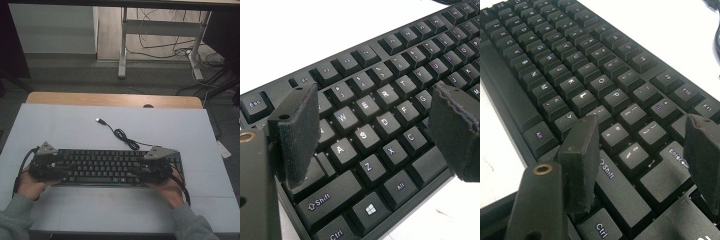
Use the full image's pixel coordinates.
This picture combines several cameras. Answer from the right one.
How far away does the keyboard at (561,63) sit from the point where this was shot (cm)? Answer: 18.6 cm.
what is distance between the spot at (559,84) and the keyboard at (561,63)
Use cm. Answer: 2.1 cm.
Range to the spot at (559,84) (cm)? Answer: 17.6 cm.
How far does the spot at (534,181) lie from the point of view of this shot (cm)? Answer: 6.7 cm.
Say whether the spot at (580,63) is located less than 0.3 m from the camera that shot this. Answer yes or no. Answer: Yes.
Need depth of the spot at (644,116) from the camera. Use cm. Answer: 14.2 cm.
